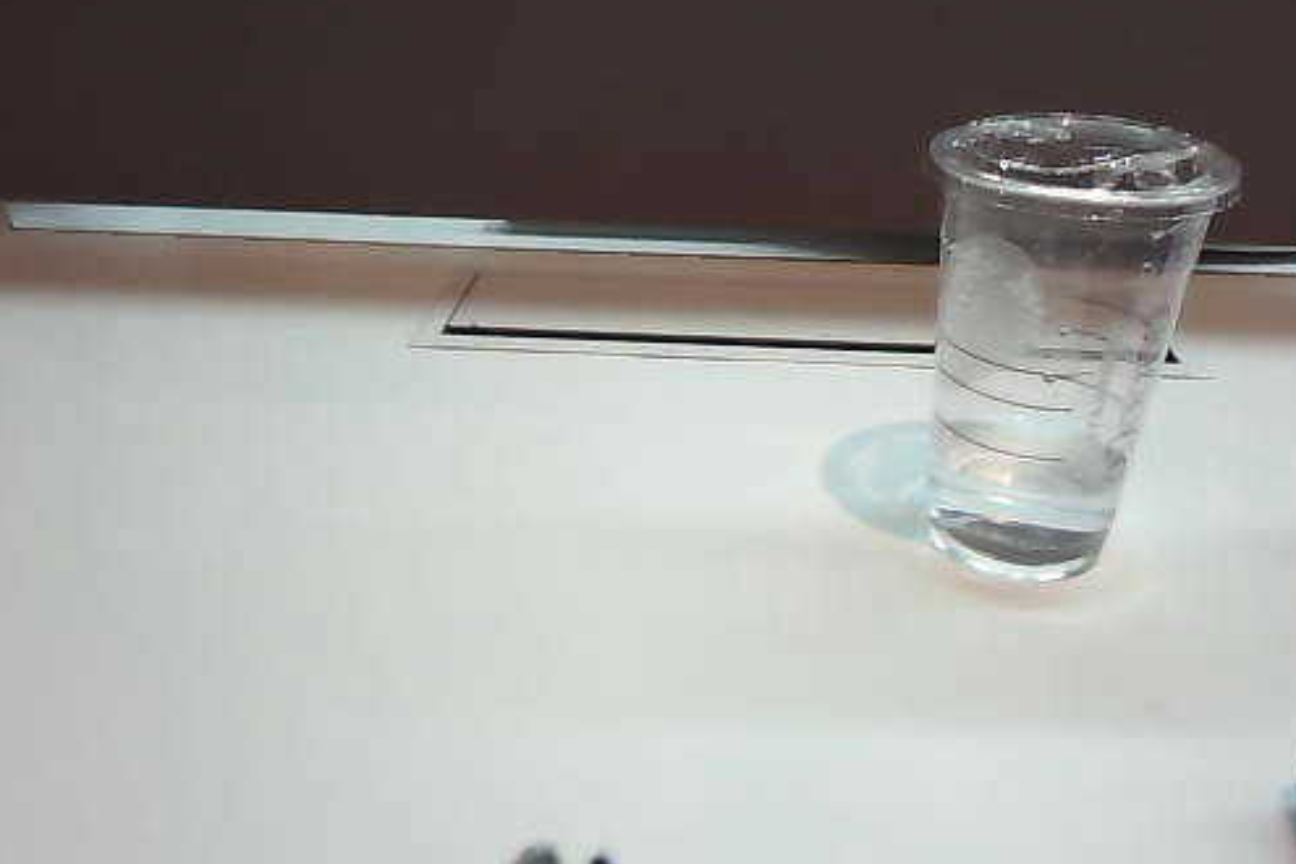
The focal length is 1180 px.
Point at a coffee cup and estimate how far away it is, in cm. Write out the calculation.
Pixel: (1064, 346)
Edges: (948, 557), (1102, 116)
Apparent size = sqrt((1102 - 948)**2 + (557 - 116)**2) = 467 px
Physical size ~ 16.2 cm
Depth = focal length * physical size / apparent size = 1180 * 16.2 / 467 = 40.9 cm
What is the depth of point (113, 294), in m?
0.67
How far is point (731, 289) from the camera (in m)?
0.70
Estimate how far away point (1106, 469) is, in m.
0.41
